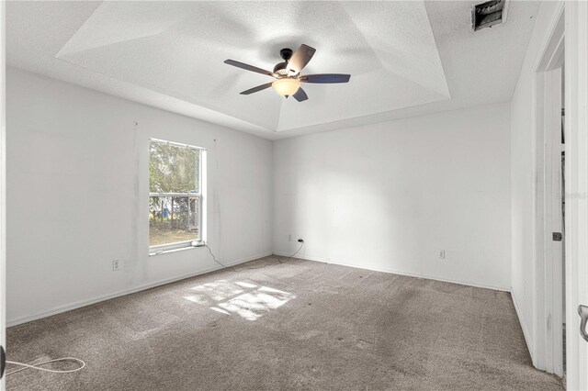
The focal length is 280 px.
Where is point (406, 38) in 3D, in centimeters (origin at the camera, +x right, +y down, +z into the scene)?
(97, -135, 243)

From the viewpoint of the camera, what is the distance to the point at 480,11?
6.35 ft

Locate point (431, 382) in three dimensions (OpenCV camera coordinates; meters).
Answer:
(0.91, 1.24, 1.88)

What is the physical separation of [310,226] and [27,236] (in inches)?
156

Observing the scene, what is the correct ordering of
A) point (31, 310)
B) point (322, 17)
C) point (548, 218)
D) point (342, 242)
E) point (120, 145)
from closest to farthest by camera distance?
point (548, 218) → point (322, 17) → point (31, 310) → point (120, 145) → point (342, 242)

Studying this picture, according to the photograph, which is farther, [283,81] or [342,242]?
[342,242]

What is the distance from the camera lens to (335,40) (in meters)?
2.72

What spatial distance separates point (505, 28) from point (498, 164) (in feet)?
6.77

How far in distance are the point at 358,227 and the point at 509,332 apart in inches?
100

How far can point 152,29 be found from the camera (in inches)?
101

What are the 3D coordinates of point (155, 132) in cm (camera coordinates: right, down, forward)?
(-191, -87, 390)

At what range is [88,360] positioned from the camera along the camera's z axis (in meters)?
2.12

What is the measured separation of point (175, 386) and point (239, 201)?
3.52 meters

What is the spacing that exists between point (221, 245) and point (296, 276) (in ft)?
4.66

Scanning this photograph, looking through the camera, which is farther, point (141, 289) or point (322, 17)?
point (141, 289)

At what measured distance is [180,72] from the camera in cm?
317

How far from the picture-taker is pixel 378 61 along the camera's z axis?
315 centimetres

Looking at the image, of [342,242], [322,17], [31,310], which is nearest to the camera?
[322,17]

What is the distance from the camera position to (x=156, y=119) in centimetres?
391

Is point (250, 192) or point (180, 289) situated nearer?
point (180, 289)

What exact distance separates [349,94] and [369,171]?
1.36 metres

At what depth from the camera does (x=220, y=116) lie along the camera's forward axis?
4.23 metres

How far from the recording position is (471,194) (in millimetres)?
3879
